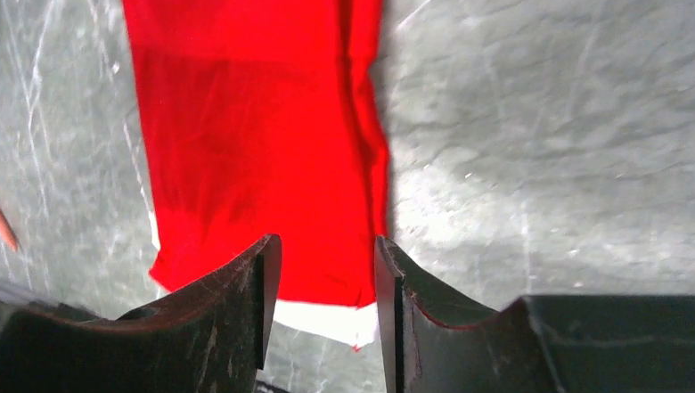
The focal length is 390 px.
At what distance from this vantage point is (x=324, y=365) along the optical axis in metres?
0.271

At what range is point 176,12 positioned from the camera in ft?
0.704

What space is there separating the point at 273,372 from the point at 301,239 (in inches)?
5.58

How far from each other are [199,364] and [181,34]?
20.9cm

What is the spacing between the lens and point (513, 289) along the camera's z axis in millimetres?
186

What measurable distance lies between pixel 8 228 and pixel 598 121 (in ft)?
2.082

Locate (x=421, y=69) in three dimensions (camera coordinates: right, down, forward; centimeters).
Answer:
(3.3, -5.7, 17.3)

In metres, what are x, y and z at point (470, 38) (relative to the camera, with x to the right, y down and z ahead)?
(0.051, -0.065, 0.160)

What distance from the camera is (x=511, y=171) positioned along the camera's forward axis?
6.64 inches

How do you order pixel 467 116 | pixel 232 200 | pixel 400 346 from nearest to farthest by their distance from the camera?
1. pixel 400 346
2. pixel 467 116
3. pixel 232 200

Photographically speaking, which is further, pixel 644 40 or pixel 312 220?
pixel 312 220

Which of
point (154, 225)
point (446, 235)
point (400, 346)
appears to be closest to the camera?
point (400, 346)

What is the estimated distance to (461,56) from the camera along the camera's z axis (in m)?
0.164

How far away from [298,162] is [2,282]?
637 millimetres

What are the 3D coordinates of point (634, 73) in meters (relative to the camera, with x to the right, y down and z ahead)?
(0.103, -0.044, 0.138)

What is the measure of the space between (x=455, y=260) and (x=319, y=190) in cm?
8.1

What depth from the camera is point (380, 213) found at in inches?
7.89

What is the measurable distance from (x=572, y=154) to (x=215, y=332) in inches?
5.83

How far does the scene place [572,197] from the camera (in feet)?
0.526

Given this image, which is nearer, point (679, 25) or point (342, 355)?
point (679, 25)

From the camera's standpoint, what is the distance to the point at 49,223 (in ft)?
1.389

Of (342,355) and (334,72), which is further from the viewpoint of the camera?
(342,355)

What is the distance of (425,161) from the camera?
0.187 meters
